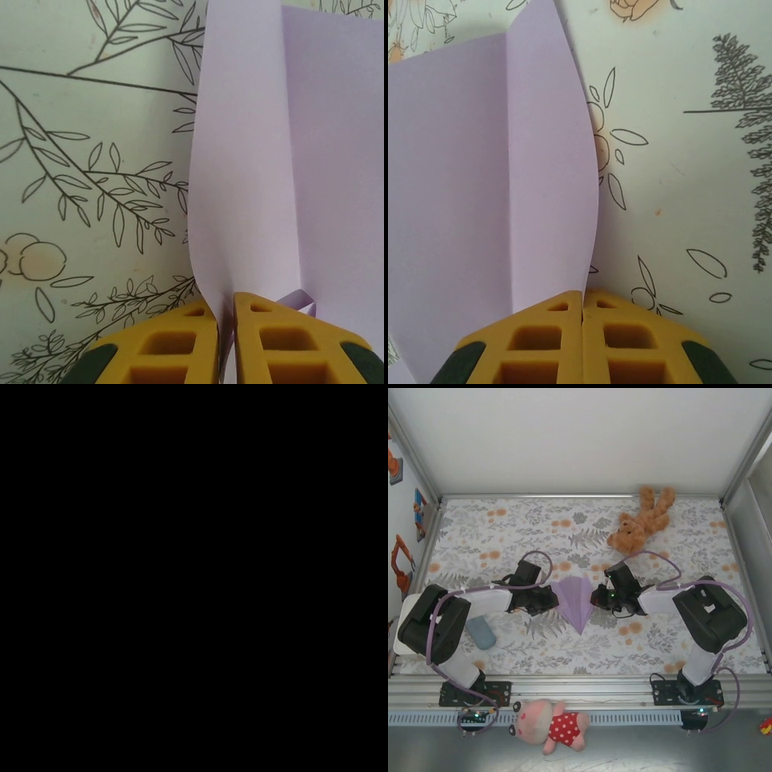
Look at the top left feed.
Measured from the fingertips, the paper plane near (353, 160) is 0.060 meters away.
